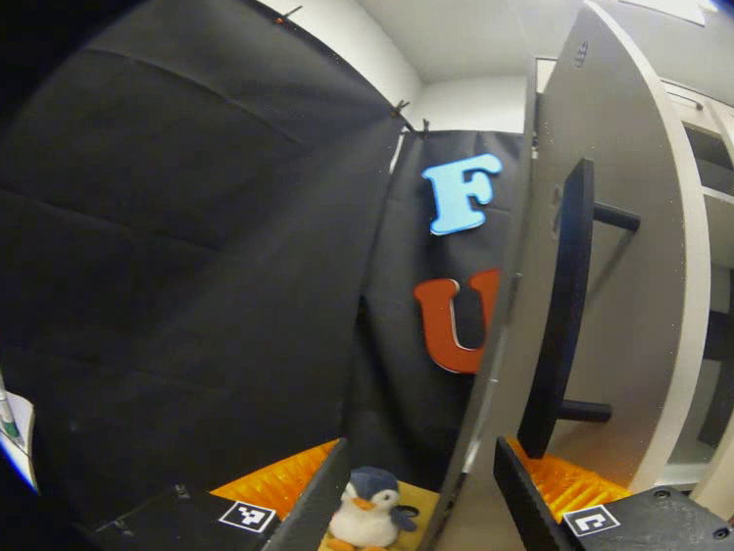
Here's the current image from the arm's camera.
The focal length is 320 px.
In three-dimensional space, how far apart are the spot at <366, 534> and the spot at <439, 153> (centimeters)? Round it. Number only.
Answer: 138
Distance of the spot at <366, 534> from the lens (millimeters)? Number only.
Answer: 390
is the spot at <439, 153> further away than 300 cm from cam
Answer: No
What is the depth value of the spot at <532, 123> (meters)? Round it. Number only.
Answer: 0.35
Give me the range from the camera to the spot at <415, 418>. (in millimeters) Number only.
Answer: 932
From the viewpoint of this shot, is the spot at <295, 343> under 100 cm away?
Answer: Yes
